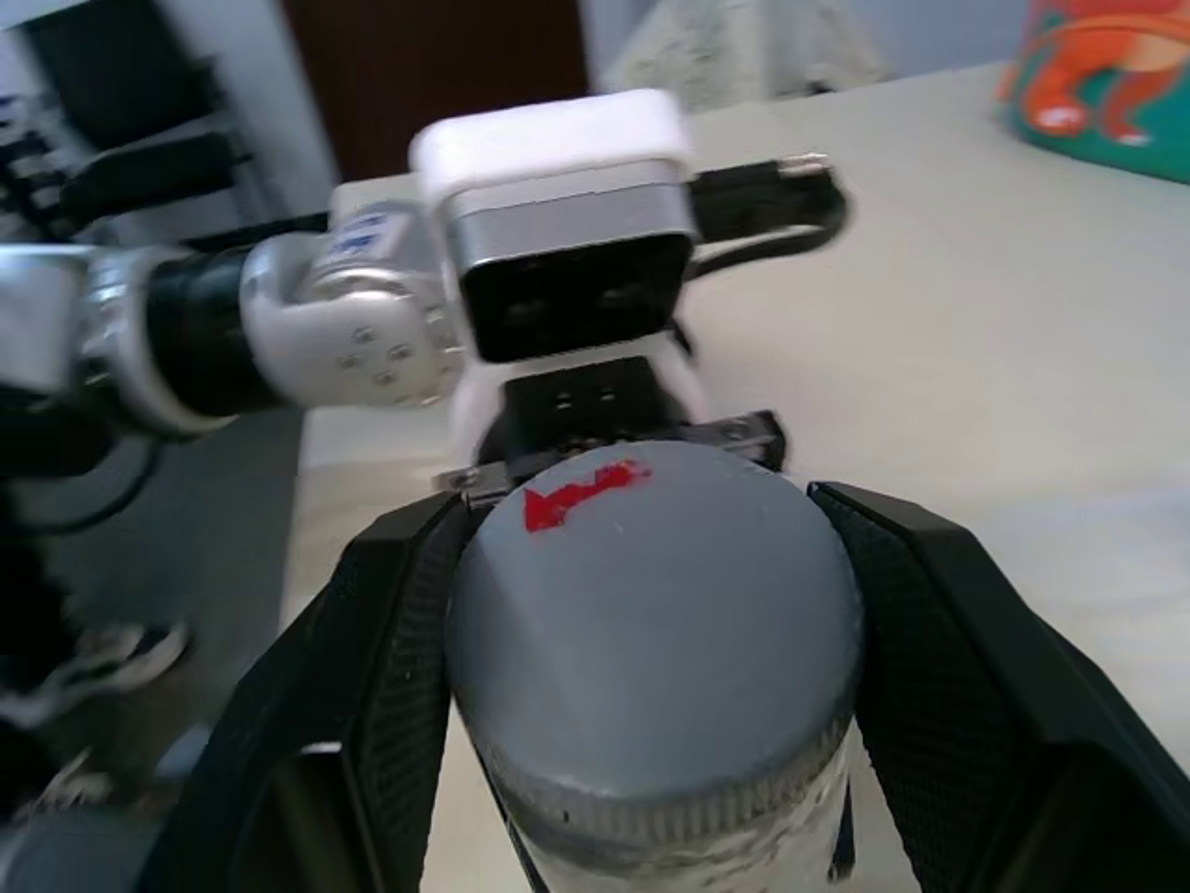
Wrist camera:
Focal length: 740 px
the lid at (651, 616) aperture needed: 46 mm
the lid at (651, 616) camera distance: 79 mm
